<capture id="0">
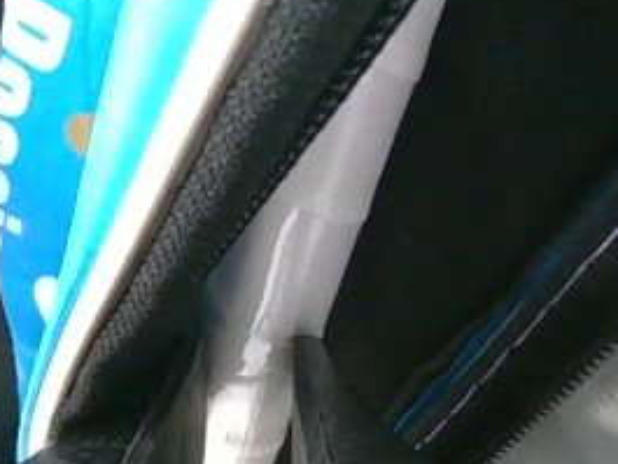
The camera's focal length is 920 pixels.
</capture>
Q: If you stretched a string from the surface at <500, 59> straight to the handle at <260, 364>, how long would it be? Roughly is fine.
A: 6 cm.
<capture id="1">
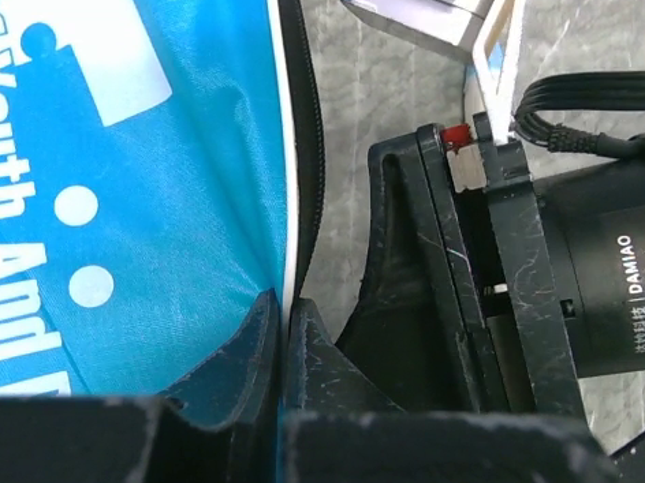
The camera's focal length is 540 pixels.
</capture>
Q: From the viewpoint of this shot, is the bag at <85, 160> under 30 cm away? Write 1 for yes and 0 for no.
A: 1
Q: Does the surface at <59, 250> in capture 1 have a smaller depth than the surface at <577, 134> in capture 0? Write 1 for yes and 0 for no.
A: 0
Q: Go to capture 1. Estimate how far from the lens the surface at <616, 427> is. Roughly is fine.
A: 32 cm.
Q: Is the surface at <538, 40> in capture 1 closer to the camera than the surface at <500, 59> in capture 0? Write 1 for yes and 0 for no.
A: 0
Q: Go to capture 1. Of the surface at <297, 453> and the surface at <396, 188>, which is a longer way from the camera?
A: The surface at <396, 188>.
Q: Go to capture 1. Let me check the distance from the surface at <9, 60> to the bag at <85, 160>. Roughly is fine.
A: 5 cm.
